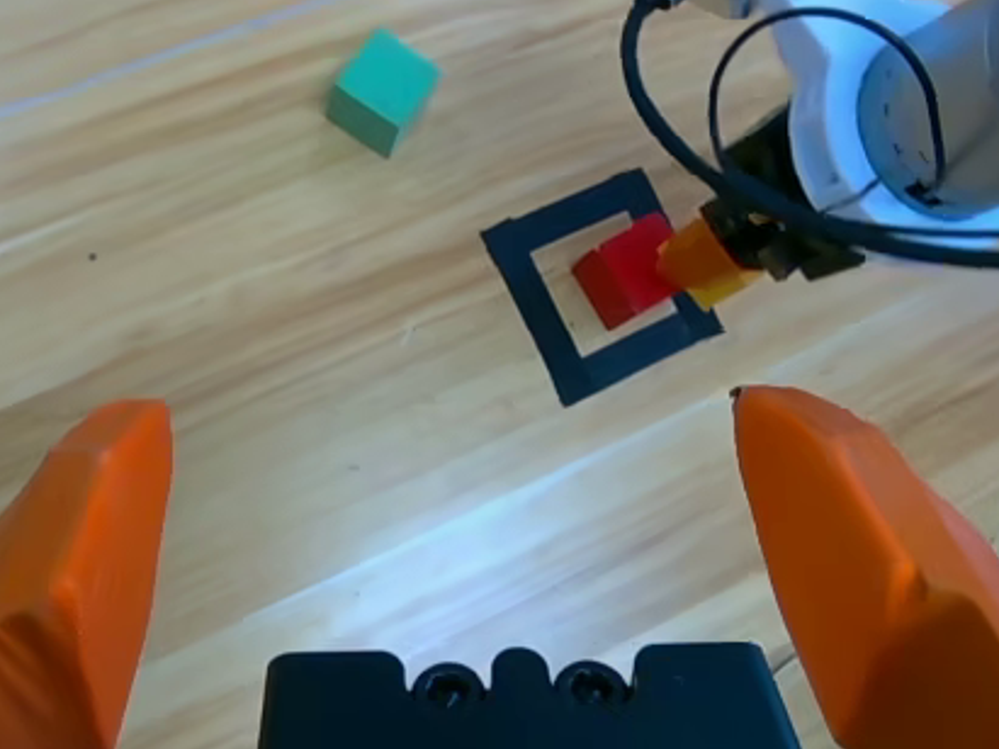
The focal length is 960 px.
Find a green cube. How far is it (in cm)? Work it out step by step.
Location: (380, 91)
Edge pixels: (351, 135), (411, 50)
Size in pixels = √((411 − 351)² + (135 − 50)²) = 104 px
Real size ≈ 5.3 cm
Depth = focal length × real size ÷ size in pixels = 960 × 5.3 ÷ 104 = 48.9 cm
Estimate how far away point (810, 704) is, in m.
0.480
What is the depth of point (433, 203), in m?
0.508
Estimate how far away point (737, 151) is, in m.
0.368
